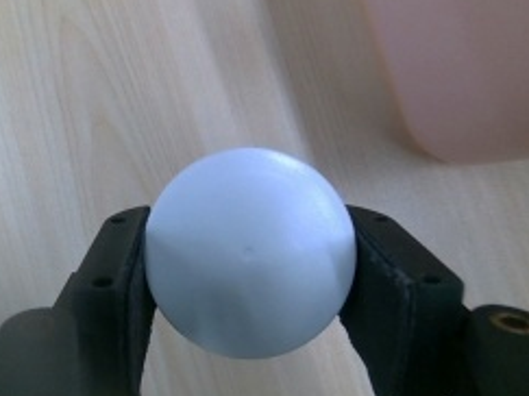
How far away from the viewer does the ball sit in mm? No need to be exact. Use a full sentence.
From where the picture was taken, the ball is about 80 mm away.
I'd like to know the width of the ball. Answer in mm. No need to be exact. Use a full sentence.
A gripper closing on the ball needs an opening of about 38 mm.
